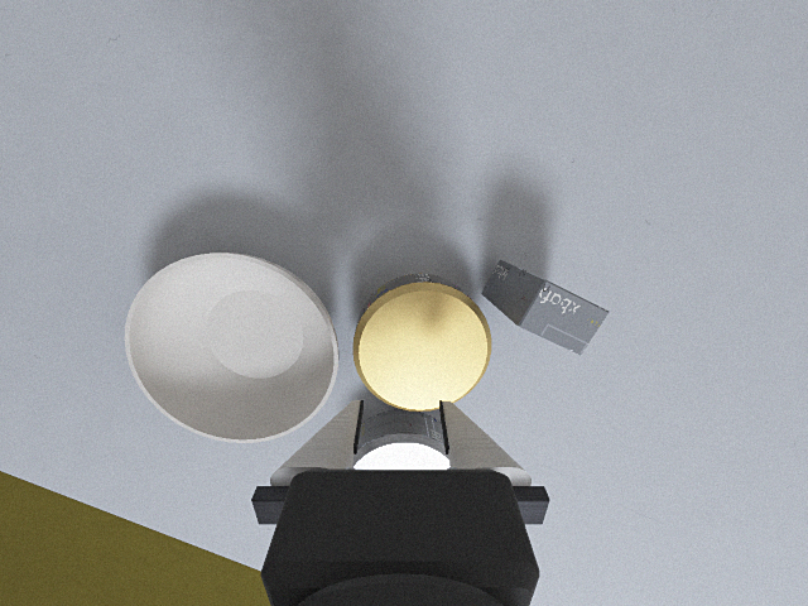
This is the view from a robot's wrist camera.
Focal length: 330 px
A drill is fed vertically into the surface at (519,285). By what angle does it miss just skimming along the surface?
0°
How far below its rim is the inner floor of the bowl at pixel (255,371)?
31 mm
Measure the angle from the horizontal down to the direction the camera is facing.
74°
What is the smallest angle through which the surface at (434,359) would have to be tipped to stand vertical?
90°
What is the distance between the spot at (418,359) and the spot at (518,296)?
68 mm
